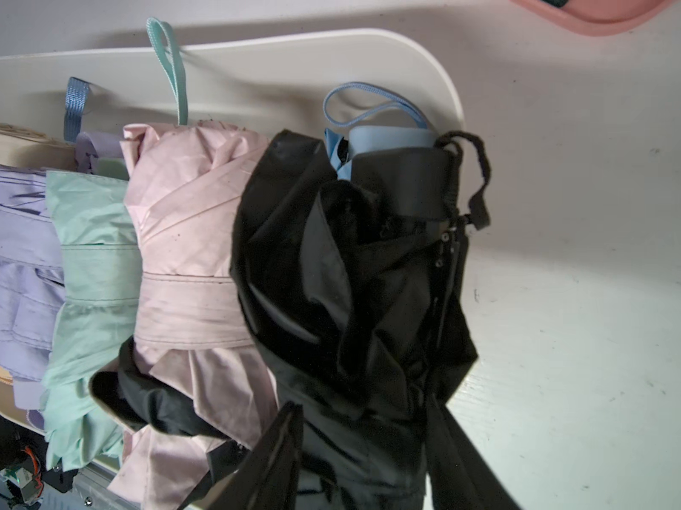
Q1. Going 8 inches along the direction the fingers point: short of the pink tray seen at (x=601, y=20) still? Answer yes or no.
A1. No

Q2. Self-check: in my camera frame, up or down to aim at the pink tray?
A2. up

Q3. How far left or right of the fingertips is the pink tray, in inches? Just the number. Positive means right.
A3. 5.3

